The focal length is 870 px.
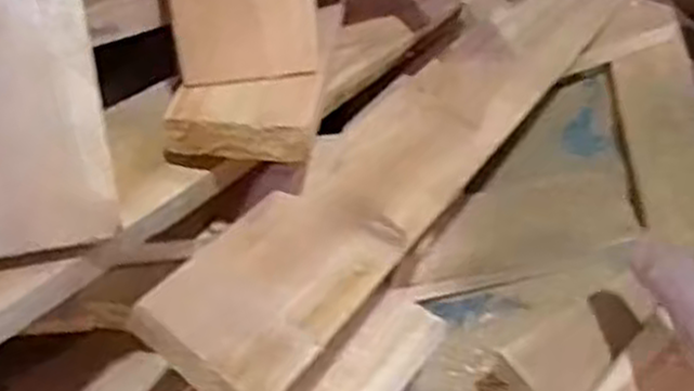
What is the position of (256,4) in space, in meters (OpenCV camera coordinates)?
(-0.042, -0.089, 0.406)

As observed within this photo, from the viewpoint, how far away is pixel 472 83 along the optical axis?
0.56 metres

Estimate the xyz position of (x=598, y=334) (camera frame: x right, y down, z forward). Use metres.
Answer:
(0.149, 0.082, 0.511)

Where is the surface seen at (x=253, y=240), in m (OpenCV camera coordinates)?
(-0.042, 0.021, 0.397)

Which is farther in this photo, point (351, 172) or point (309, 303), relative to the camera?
point (351, 172)

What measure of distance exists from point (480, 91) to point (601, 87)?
9.37 inches

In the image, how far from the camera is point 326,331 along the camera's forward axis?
0.39 meters

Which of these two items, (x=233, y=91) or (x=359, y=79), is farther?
(x=359, y=79)

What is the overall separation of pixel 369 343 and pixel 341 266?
8.5 cm

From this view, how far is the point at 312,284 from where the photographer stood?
0.40 metres

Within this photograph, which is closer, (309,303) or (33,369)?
(309,303)

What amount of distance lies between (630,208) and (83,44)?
16.91 inches

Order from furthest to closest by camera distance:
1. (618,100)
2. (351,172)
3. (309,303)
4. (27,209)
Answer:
1. (618,100)
2. (351,172)
3. (309,303)
4. (27,209)

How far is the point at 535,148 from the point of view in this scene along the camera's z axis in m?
0.70

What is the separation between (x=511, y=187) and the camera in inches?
25.53

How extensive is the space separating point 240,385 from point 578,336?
242mm

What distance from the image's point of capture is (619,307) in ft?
1.73

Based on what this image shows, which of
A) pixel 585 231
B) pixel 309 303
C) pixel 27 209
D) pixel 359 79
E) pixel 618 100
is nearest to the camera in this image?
pixel 27 209

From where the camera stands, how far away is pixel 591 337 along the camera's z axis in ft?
1.68

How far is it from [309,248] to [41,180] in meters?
0.13

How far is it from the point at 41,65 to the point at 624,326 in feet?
1.18

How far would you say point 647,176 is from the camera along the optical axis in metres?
0.66

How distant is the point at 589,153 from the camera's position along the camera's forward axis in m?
0.69
